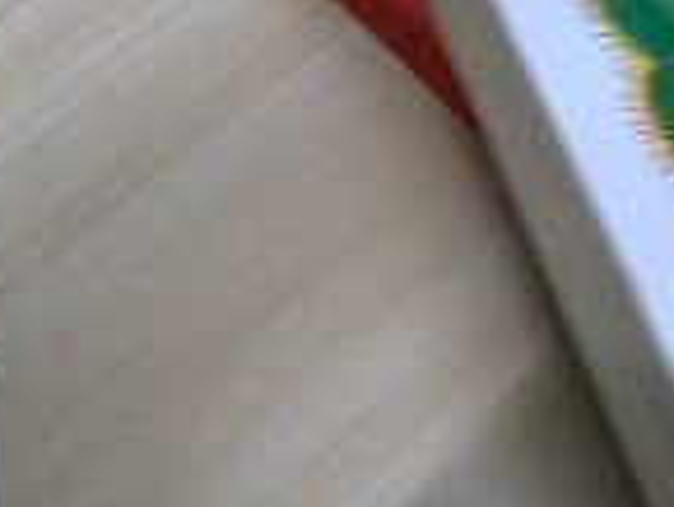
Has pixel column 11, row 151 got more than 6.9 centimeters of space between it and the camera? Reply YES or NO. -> YES.
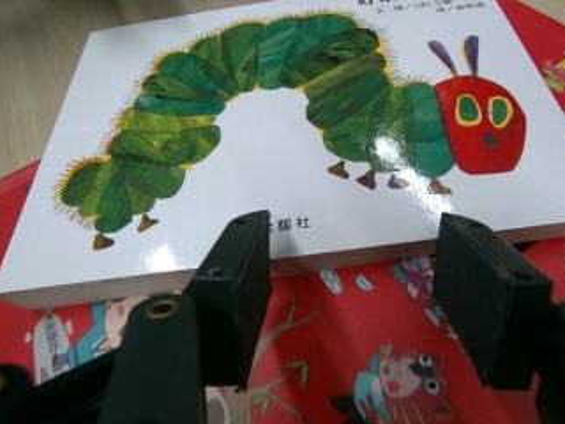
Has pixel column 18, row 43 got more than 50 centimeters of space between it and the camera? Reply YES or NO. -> NO.
